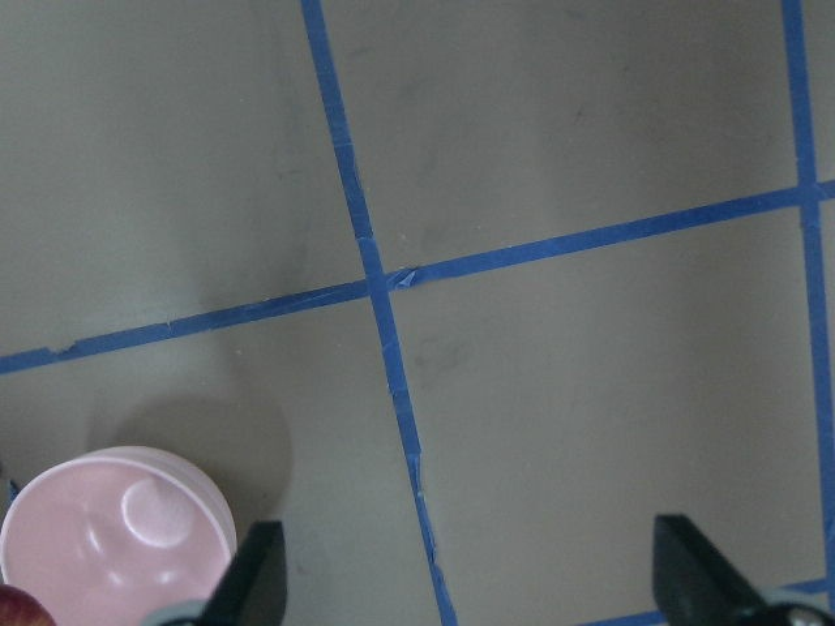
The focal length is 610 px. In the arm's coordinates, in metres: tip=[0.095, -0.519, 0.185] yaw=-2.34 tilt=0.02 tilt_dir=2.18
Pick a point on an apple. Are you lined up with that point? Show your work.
Apple: pixel (28, 607)
Spot straight below the gripper: (445, 374)
Error right in the picture ≈ -0.167 m
Error up in the picture ≈ -0.060 m
Picture right, in the arm's axes = (cos(yaw), sin(yaw)) = (cos(-2.34), sin(-2.34)) = (-0.696, -0.718)
Picture up, in the arm's axes = (-sin(yaw), cos(yaw)) = (0.718, -0.696)
Move = error right × picture right + error up × picture up = -0.167 × (-0.696, -0.718) + (-0.060) × (0.718, -0.696) = (0.073, 0.162) m
Goal = tip + move = (0.095, -0.519) + (0.073, 0.162) = (0.168, -0.357) m
Distance to move = √(0.073² + 0.162²) = 0.178 m
Lined up (within 0.02 m)? 0.178 ≥ 0.02, so no
